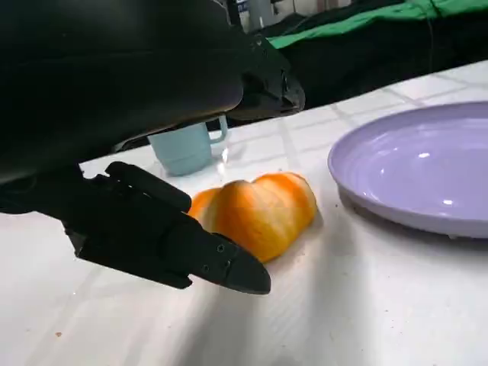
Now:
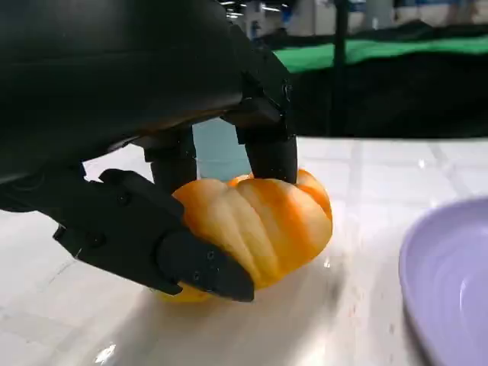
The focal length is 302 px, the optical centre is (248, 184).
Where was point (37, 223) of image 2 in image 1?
[51, 246]
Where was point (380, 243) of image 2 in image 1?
[316, 170]
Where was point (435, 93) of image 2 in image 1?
[324, 69]
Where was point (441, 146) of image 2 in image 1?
[337, 105]
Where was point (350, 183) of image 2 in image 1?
[285, 145]
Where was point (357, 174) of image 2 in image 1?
[287, 138]
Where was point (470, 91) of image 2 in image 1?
[348, 61]
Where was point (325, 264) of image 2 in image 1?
hidden
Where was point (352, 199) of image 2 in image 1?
[290, 153]
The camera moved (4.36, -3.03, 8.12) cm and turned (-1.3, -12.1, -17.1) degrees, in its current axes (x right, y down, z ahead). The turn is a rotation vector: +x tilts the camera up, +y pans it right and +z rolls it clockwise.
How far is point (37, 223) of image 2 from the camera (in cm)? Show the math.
In image 1: (51, 246)
Lens distortion: small
Corrected for the turn = (51, 246) rotated by (1.3, 12.1, 17.1) degrees = (124, 188)
Parallax in x = 124 − 37 = 87 px
Pixels from centre = 124 − 248 = -124 px
Depth = (focal length × move right − pixels from centre × move ahead) / parallax = (302 × 4.36 − (-124) × 8.12) / 87 = (1316.72 − (-1006.88)) / 87 = 2323.6 / 87 = 26.7 cm
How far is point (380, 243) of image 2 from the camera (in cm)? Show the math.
In image 1: (316, 170)
Lens distortion: small
Corrected for the turn = (316, 170) rotated by (1.3, 12.1, 17.1) degrees = (389, 194)
Parallax in y = 194 − 243 = -49 px
Pixels from centre = 194 − 184 = 10 px
Depth = (focal length × move down − pixels from centre × move ahead) / parallax = (302 × (-3.03) − 10 × 8.12) / (-49) = (-915.06 − 81.2) / (-49) = -996.26 / (-49) = 20.3 cm
